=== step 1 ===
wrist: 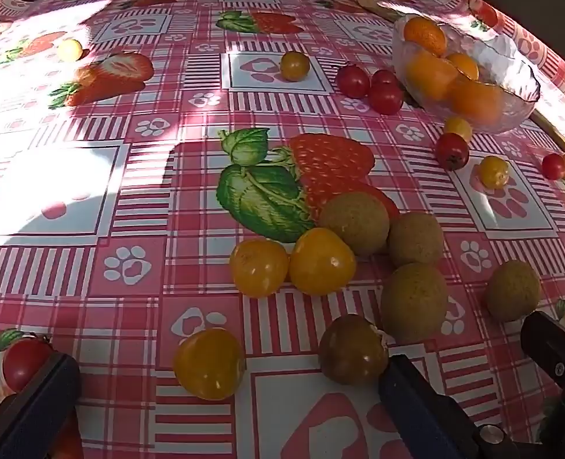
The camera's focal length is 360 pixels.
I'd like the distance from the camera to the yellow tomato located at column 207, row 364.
9.3 centimetres.
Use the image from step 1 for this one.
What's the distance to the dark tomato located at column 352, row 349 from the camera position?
10.1 centimetres.
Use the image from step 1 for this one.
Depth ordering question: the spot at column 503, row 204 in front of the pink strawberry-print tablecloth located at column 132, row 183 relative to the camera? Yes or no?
No.
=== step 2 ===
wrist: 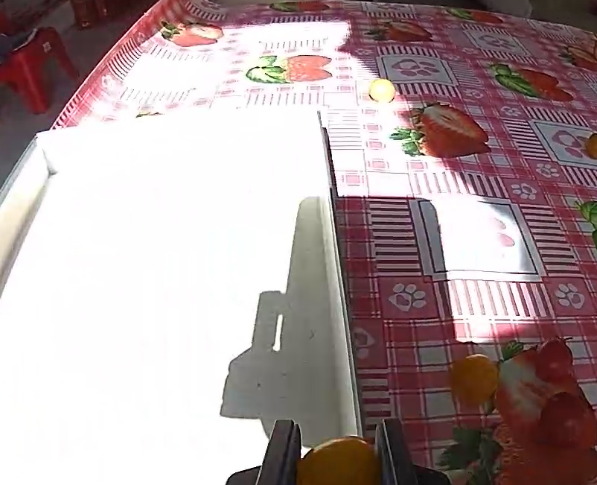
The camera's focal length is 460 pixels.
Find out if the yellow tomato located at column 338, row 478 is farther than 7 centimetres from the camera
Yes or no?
Yes.
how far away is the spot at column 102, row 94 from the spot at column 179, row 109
7.9 centimetres.
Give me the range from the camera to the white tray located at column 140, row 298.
22.9 centimetres.
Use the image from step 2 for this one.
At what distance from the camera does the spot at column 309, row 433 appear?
17.5 centimetres.
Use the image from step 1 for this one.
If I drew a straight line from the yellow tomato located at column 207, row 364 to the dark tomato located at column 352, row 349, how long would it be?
4.3 centimetres.
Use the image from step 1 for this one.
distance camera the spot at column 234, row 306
12.3 centimetres.
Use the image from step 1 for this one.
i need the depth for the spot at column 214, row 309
12.1 centimetres.
